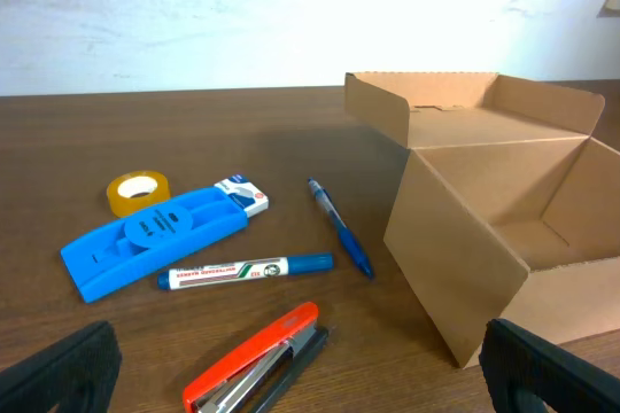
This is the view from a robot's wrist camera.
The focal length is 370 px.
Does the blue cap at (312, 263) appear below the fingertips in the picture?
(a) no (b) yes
(a)
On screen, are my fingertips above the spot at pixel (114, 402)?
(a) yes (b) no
(a)
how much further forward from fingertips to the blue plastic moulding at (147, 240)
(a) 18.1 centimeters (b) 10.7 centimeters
(a)
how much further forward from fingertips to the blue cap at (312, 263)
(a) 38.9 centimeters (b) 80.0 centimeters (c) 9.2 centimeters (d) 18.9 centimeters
(d)
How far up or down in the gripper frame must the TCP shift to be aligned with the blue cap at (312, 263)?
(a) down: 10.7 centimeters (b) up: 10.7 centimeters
(a)
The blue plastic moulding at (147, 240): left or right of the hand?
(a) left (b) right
(a)
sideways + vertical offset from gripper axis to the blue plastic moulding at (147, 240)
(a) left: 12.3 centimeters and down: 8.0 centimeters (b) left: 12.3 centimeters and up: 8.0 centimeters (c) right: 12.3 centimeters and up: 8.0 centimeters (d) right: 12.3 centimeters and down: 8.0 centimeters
(a)
